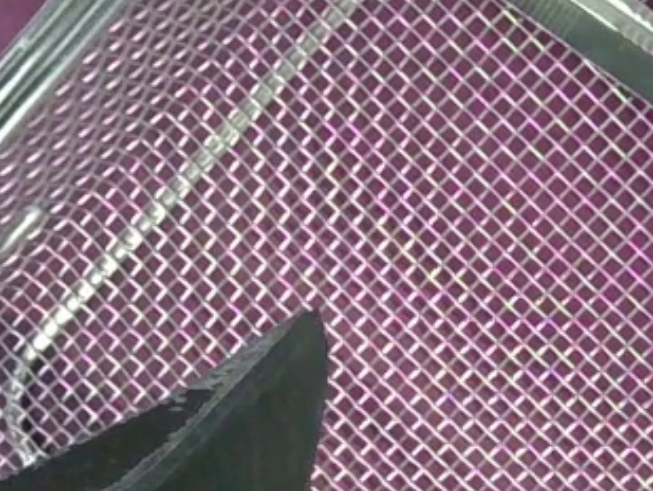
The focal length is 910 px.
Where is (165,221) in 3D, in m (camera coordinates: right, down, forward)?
(-0.043, -0.007, 0.269)

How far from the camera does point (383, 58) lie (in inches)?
9.76

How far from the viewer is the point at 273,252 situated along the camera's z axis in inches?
10.34

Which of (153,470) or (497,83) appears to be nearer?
(153,470)

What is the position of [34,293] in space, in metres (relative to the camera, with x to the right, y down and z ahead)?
(-0.080, 0.013, 0.283)

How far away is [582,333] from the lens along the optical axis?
0.238m

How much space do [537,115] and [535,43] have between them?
0.019 m

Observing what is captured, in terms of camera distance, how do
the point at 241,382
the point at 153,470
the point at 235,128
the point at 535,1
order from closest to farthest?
1. the point at 153,470
2. the point at 241,382
3. the point at 535,1
4. the point at 235,128

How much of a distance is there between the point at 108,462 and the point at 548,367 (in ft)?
0.555

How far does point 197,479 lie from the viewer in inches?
3.77

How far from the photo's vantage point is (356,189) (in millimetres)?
254

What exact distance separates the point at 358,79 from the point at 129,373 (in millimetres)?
106

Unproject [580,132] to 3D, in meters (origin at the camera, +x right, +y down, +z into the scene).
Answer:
(0.068, -0.030, 0.237)

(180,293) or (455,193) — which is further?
(180,293)

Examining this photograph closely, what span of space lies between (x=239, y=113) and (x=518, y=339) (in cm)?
9.7

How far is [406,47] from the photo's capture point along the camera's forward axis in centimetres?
24.7

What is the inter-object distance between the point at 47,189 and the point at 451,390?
0.372 feet

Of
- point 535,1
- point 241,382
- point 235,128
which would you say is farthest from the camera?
point 235,128

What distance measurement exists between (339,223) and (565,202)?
6.3 cm

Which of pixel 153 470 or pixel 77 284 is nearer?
pixel 153 470

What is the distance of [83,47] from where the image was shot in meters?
0.200

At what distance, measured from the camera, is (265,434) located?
0.118 metres

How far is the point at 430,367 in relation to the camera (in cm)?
25.2
